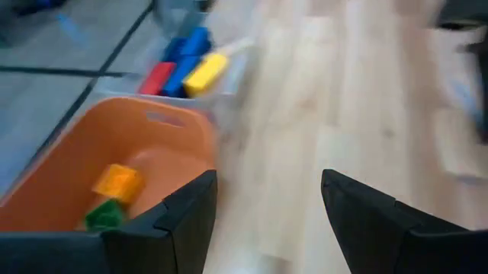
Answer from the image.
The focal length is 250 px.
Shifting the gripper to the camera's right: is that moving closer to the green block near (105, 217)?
no
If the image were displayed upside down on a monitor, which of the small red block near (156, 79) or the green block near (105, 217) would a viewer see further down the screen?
the small red block
